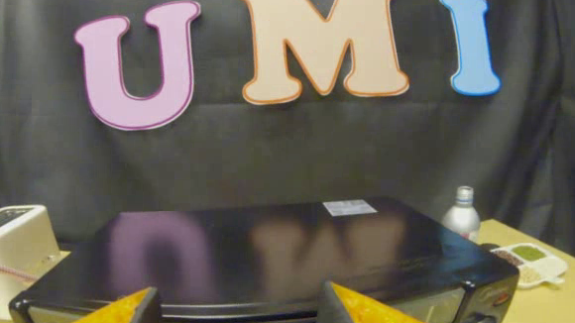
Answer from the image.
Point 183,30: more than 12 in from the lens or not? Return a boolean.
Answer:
True
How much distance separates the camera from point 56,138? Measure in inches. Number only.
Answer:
22.4
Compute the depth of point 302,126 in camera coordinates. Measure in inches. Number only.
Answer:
24.1
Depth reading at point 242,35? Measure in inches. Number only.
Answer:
22.3
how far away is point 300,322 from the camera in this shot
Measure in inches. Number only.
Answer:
6.0
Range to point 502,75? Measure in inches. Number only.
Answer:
25.2
